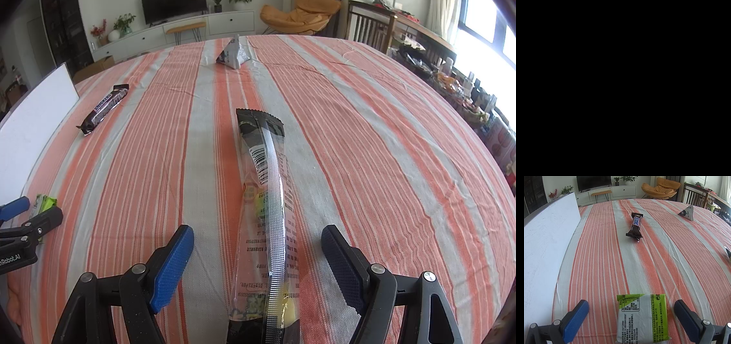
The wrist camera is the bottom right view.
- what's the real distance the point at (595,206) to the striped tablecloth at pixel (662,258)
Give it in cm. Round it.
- ~37 centimeters
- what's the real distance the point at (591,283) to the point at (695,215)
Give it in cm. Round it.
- ~47 centimeters
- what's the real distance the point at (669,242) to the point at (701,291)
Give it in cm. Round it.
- ~11 centimeters
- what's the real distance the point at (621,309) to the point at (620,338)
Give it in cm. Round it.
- ~3 centimeters
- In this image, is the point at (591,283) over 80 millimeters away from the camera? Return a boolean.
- True
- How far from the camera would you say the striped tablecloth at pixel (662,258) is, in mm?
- ~158 millimeters
